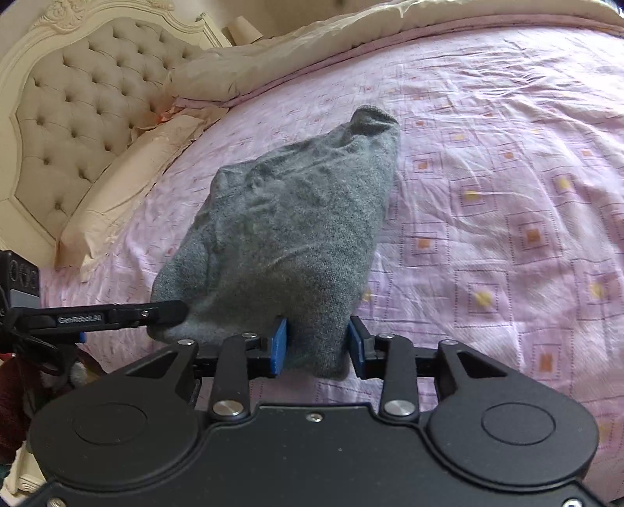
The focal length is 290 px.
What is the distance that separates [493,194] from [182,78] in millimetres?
1138

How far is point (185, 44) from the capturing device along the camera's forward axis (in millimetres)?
1196

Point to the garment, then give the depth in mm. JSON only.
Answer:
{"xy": [288, 233], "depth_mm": 195}

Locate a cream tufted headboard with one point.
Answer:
(66, 109)

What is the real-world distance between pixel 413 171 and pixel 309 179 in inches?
3.96

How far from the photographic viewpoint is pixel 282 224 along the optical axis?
20.7 cm

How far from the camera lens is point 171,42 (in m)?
1.110

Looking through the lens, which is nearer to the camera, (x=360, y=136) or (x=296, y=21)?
(x=360, y=136)

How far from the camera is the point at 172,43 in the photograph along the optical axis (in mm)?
1121

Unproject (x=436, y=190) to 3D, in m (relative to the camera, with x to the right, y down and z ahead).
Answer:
(0.098, -0.053, 0.220)

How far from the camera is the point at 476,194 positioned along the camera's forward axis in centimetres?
19.7

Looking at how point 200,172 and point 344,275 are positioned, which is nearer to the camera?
point 344,275

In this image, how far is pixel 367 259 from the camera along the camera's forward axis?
0.173 metres

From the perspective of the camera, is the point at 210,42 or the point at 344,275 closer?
the point at 344,275

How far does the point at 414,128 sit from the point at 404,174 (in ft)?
0.283

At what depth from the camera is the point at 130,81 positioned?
954mm

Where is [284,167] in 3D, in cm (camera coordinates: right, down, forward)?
(-3.0, -8.3, 26.8)

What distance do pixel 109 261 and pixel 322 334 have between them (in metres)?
0.581

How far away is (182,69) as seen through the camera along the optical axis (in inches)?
34.95
